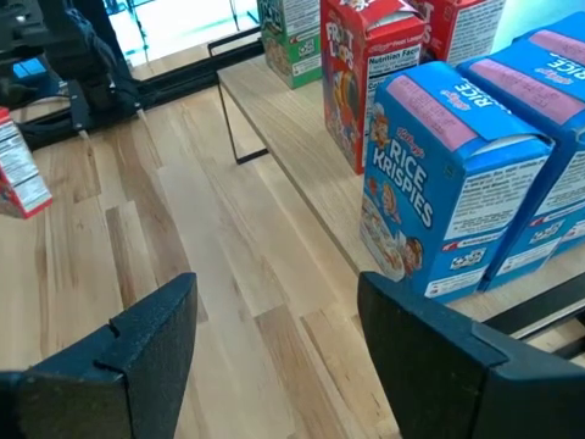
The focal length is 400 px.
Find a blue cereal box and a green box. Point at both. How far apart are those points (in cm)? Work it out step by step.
Blue cereal box: pixel (458, 154), depth ≈ 15.5 cm
Green box: pixel (293, 34), depth ≈ 38.1 cm
Offset in the image plane ≈ 15.8 cm
Depth offset = 38.1 - 15.5 = 22.6 cm
Distance = √(offset in the image plane² + depth offset²) = √(15.8² + 22.6²) = 27.6 cm
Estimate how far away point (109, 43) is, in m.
0.78
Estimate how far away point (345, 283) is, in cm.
43.0
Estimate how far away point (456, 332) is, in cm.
6.9
